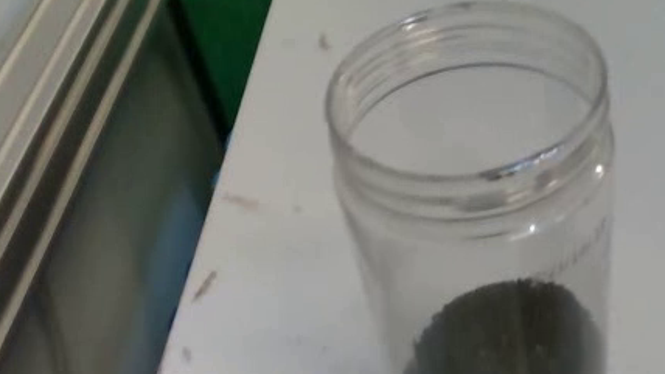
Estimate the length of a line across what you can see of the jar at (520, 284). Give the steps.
Real size ≈ 5.8 cm
Edges: (369, 300), (607, 275)
Size in pixels = √((607 - 369)² + (300 - 275)²) = 239 px
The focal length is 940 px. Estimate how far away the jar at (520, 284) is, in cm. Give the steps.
Depth = focal length × real size / size in pixels = 940 × 5.8 / 239 = 22.8 cm
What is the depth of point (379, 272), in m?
0.214
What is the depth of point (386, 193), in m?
0.191
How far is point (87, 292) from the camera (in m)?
0.724
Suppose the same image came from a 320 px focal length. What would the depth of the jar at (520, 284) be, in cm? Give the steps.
Depth = focal length × real size / size in pixels = 320 × 5.8 / 239 = 7.8 cm
